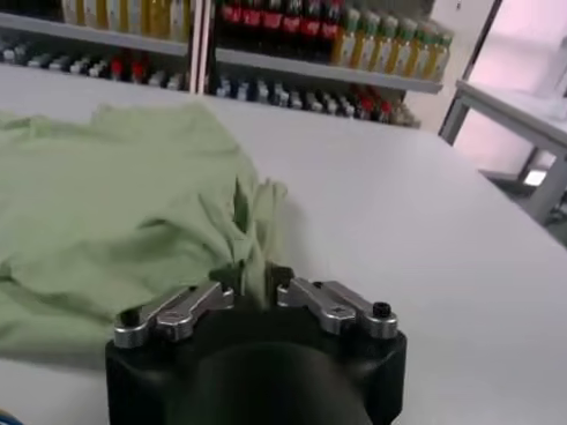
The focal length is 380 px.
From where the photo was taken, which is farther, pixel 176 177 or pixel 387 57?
pixel 387 57

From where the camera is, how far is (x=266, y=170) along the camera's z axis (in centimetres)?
50.3

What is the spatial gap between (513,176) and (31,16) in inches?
112.36

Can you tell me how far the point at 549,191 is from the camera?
1.032m

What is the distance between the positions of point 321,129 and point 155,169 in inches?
13.40

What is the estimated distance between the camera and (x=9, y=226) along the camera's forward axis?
0.285 meters

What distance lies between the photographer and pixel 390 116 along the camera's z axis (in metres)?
1.668

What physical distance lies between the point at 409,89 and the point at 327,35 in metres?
0.399

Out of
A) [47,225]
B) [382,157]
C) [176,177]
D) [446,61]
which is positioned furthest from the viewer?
[446,61]

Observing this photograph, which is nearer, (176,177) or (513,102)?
(176,177)

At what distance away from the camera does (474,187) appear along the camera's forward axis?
58.4cm

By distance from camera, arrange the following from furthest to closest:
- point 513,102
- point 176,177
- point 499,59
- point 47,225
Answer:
point 499,59 > point 513,102 > point 176,177 > point 47,225

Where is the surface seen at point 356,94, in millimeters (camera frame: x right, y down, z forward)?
(320, -526, 1730)

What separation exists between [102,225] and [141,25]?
1284mm

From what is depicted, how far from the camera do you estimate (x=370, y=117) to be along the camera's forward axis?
5.424 feet

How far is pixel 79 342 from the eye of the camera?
23.7 centimetres

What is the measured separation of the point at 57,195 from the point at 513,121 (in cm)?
123.0

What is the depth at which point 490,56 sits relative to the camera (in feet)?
7.347

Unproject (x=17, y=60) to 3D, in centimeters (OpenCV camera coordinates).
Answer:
(-98.1, -56.1, 133.0)

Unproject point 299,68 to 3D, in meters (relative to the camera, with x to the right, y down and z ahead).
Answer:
(0.058, -0.543, 1.453)

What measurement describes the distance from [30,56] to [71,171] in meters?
1.391

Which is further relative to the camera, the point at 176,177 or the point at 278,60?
the point at 278,60

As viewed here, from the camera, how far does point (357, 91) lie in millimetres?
1742
